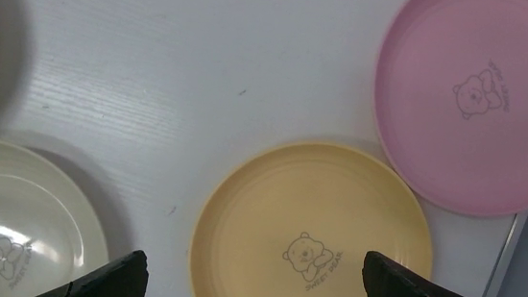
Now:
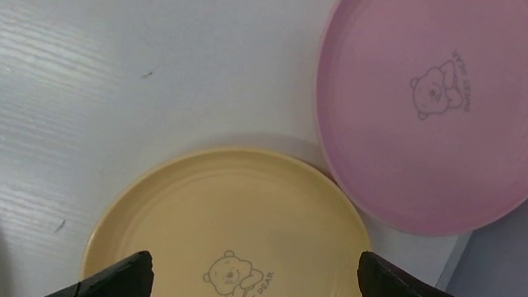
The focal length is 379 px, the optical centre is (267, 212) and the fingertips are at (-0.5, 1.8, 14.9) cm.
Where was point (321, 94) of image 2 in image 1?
[379, 101]
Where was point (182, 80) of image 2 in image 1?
[269, 95]
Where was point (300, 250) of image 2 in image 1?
[365, 232]
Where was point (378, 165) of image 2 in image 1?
[431, 158]
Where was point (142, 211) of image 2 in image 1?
[235, 199]
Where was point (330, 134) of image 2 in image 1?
[387, 133]
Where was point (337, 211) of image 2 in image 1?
[396, 196]
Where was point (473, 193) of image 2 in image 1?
[520, 179]
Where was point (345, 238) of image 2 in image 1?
[403, 220]
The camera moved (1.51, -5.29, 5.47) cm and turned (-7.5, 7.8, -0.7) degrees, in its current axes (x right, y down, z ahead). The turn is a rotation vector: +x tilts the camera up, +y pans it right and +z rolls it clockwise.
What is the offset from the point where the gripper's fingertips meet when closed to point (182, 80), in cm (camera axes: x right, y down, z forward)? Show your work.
Same point in image 1: (269, 95)
Lens distortion: small
With the camera's turn undone = (269, 95) rotated by (7.5, -7.8, 0.7) degrees = (218, 36)
Disparity in y = 36 - 80 = -44 px
Pixels from centre = 36 - 212 = -176 px
Depth = (focal length * move down - pixels from centre * move ahead) / disparity = (379 * (-5.29) - (-176) * 5.47) / (-44) = (-2004.91 - (-962.72)) / (-44) = -1042.19 / (-44) = 23.7 cm
Right of the camera = (x - centre x) * depth / focal length = (182 - 267) * 23.7 / 379 = -5.3 cm
Down from the camera = (y - centre y) * depth / focal length = (80 - 212) * 23.7 / 379 = -8.3 cm
From the fingertips = (right, down, depth) - fingertips = (-5.3, -8.3, 23.7) - (-0.5, 1.8, 14.9) = (-4.8, -10.1, 8.8) cm
Between the fingers? no
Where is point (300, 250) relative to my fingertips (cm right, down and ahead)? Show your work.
Same point in image 1: (365, 232)
Lens distortion: small
With the camera's turn undone = (365, 232) rotated by (7.5, -7.8, 0.7) degrees = (312, 183)
Disparity in y = 183 - 250 = -67 px
Pixels from centre = 183 - 212 = -29 px
Depth = (focal length * move down - pixels from centre * move ahead) / disparity = (379 * (-5.29) - (-29) * 5.47) / (-67) = (-2004.91 - (-158.63)) / (-67) = -1846.28 / (-67) = 27.6 cm
Right of the camera = (x - centre x) * depth / focal length = (300 - 267) * 27.6 / 379 = 2.4 cm
Down from the camera = (y - centre y) * depth / focal length = (250 - 212) * 27.6 / 379 = 2.8 cm
From the fingertips = (right, down, depth) - fingertips = (2.4, 2.8, 27.6) - (-0.5, 1.8, 14.9) = (2.9, 1.0, 12.7) cm
Between the fingers? no
